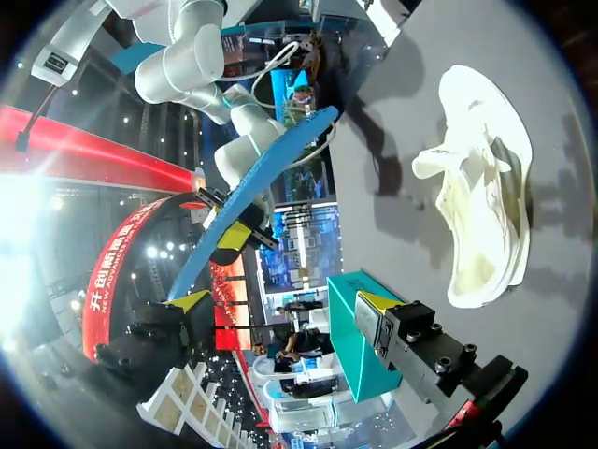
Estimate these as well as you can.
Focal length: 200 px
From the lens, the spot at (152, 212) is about 4.2m away.
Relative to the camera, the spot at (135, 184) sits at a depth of 3.5m.
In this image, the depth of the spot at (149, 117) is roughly 3.9m.
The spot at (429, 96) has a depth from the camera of 0.2m.
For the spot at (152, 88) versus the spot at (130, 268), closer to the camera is the spot at (152, 88).
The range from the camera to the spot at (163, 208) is 4.5m.
